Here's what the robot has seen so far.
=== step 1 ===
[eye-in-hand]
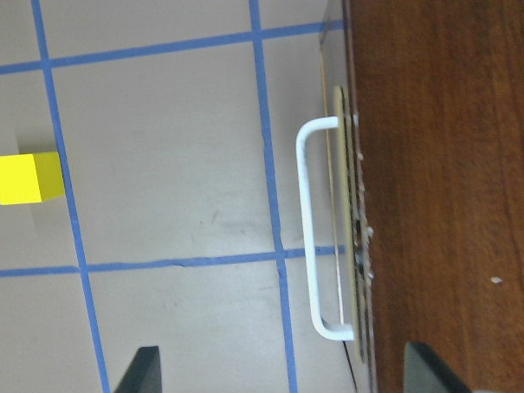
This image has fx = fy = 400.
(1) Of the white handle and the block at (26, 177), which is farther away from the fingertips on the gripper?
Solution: block
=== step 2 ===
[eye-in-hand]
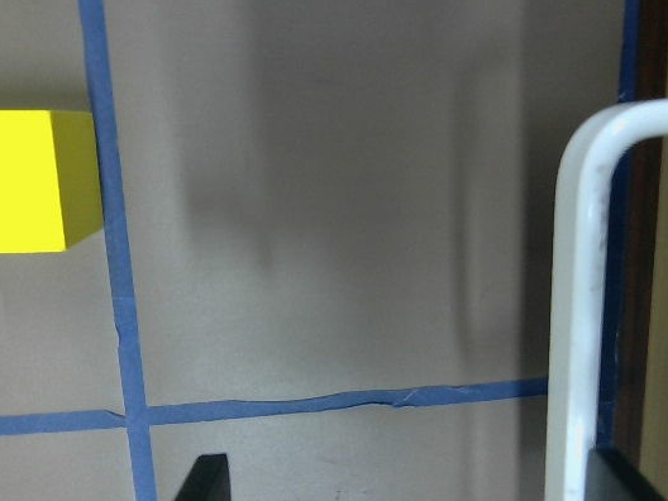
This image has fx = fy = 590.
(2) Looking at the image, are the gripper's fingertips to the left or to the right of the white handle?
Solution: left
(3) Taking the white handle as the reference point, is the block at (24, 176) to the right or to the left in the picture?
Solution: left
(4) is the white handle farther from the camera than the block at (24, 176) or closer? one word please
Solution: closer
